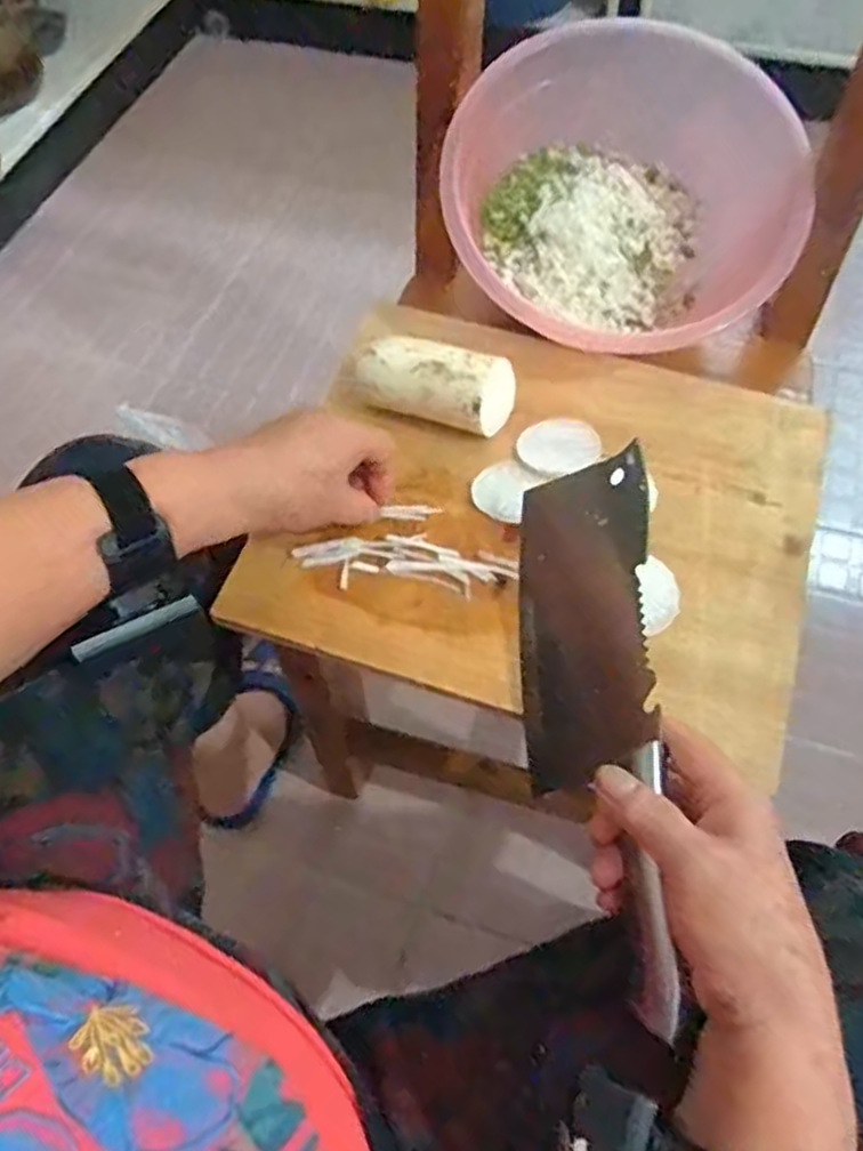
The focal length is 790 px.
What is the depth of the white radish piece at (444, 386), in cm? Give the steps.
Endpoints: (353, 362), (515, 403)
Real span ≈ 11.7 cm
Span in the image = √((515 - 353)² + (403 - 362)²) = 167 px
Depth = focal length × real span / span in the image = 790 × 11.7 / 167 = 55.3 cm
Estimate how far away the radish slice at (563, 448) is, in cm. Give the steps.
Endpoints: (514, 448), (602, 448)
Real span ≈ 6.3 cm
Span in the image = 602 - 514 = 88 px
Depth = focal length × real span / span in the image = 790 × 6.3 / 88 = 56.6 cm
